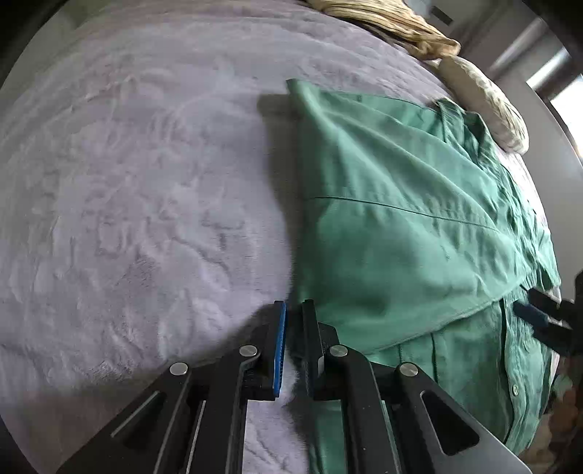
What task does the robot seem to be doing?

It seems to be handling a garment, perhaps folding it or spreading it out.

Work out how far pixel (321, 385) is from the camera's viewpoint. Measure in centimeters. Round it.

6

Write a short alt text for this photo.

A green garment lies partly folded on a soft greyish-purple cover, with dark gripper fingers reaching in from below.

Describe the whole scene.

A green garment with small buttons lies partly folded on a plush, greyish-purple surface. Dark gripper fingers come in from the bottom edge, and another dark device is partly visible at the right. Crumpled tan material and a cream-coloured soft item sit near the top right.

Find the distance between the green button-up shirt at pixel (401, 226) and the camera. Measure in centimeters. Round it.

14

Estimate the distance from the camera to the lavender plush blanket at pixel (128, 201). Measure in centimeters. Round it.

10

